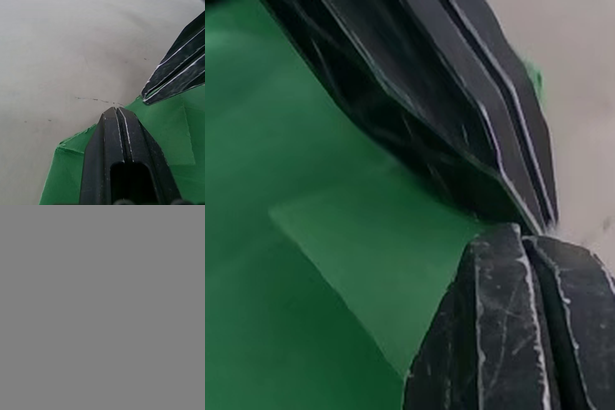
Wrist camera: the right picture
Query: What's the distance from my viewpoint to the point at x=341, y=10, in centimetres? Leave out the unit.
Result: 10.4
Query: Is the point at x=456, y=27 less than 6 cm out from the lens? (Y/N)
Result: N.
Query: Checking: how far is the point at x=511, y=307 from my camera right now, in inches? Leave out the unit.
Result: 2.8
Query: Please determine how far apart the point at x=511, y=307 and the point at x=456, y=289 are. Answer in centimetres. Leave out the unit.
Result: 0.9
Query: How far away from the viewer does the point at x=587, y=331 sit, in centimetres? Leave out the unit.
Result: 6.7
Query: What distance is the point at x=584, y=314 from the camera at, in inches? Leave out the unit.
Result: 2.7
